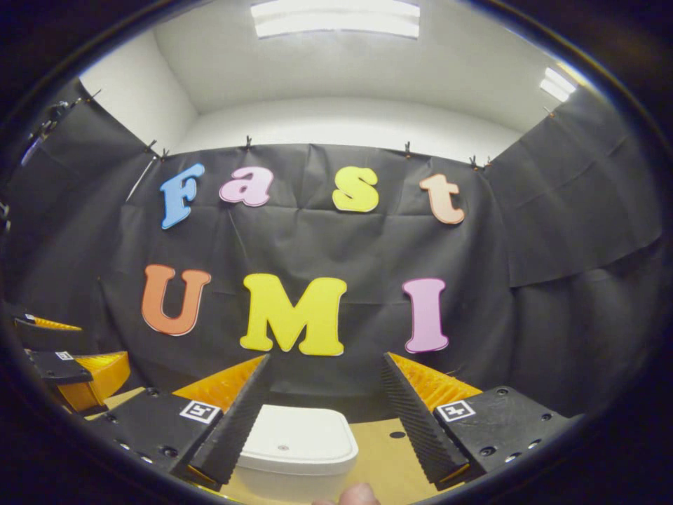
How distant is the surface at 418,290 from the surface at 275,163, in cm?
Close to 84.2cm.
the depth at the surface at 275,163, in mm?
It's about 910mm away.
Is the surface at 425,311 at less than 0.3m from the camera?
No
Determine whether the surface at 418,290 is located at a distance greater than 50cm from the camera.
Yes
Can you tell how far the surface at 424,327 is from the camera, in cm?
Maybe 67.3cm.
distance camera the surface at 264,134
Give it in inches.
Somewhere near 57.6in.
